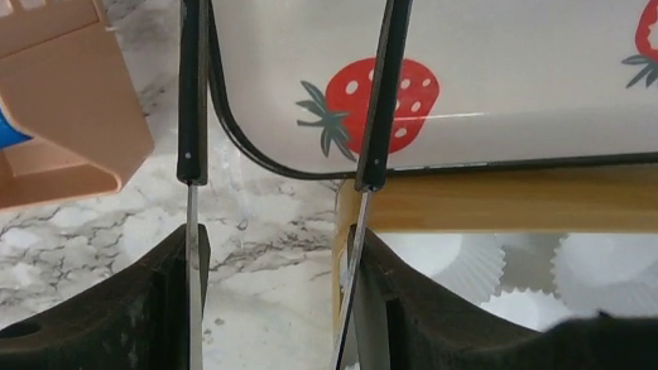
Input: Does the white paper cup at <624, 274> lie left or right of the jaws? Answer in a sentence.
Output: To reach the white paper cup at <624, 274>, the hand has to go right.
Input: how far the peach plastic organiser at <9, 27> from gripper fingers
Answer in a sentence.
Output: The Euclidean distance from the gripper fingertips to the peach plastic organiser at <9, 27> is 11.3 centimeters.
Input: How far away along the pointing direction is the white paper cup at <624, 274> from the gripper fingertips? Answer in a sentence.
Output: The axial distance from the jaws to the white paper cup at <624, 274> is 4.2 centimeters.
